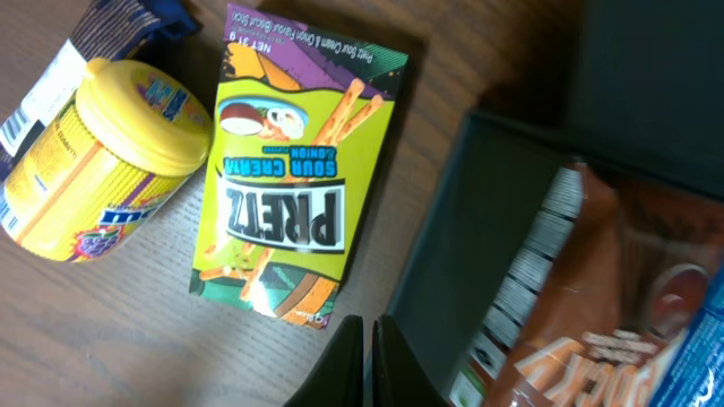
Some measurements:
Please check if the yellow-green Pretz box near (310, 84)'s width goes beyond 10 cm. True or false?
False

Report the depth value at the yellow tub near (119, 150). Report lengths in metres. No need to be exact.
0.15

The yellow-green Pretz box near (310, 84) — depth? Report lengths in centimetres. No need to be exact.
16

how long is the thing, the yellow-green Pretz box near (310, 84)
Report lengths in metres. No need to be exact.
0.15

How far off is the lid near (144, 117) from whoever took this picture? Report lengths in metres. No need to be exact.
0.15

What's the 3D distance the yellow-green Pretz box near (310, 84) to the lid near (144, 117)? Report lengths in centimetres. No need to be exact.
7

